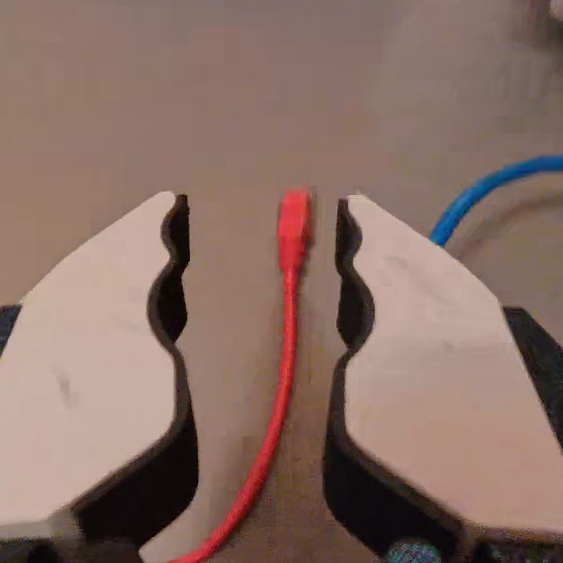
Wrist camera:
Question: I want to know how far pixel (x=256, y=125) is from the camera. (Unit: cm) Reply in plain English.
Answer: Pixel (x=256, y=125) sits 26.2cm from the camera.

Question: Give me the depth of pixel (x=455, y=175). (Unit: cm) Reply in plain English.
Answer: The z-distance from the camera to pixel (x=455, y=175) is 25.7cm.

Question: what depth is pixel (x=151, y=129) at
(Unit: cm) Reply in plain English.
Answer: The camera is separated from pixel (x=151, y=129) by 26.0cm.

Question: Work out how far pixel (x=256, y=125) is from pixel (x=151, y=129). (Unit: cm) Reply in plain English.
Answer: From pixel (x=256, y=125) to pixel (x=151, y=129) it is 4.9cm.

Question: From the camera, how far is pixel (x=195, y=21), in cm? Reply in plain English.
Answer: The z-distance from the camera to pixel (x=195, y=21) is 28.3cm.

